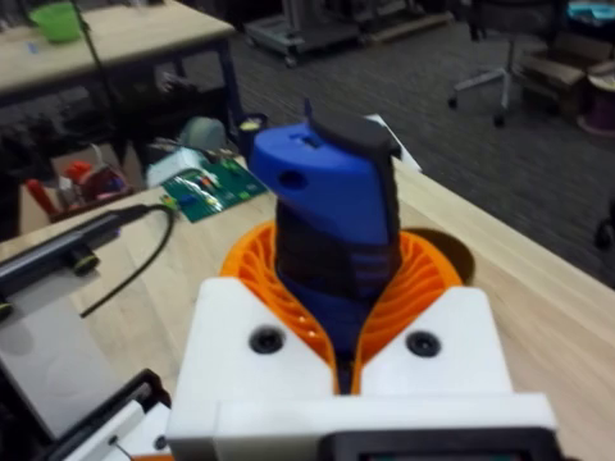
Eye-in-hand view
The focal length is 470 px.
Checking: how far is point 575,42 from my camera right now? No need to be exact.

About 2.8 meters

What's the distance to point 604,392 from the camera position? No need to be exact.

About 0.5 meters

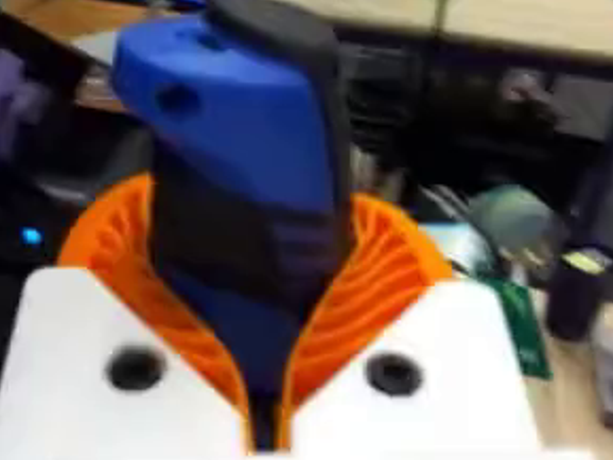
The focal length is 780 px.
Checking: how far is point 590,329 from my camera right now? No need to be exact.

About 0.9 meters

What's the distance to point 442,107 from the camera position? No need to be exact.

About 2.8 meters

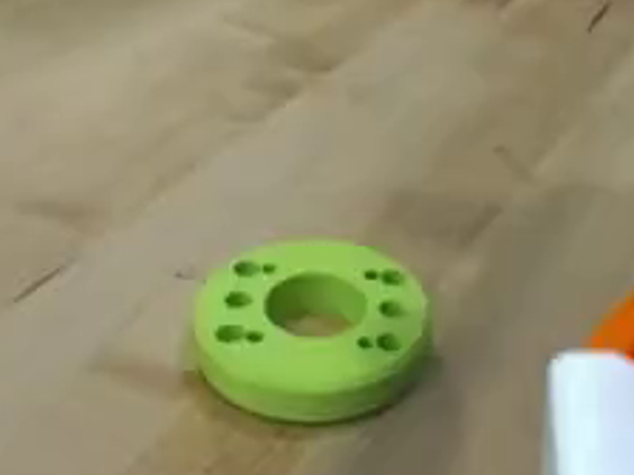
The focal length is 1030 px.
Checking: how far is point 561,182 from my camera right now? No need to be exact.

About 0.5 meters

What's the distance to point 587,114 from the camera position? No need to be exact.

About 0.6 meters

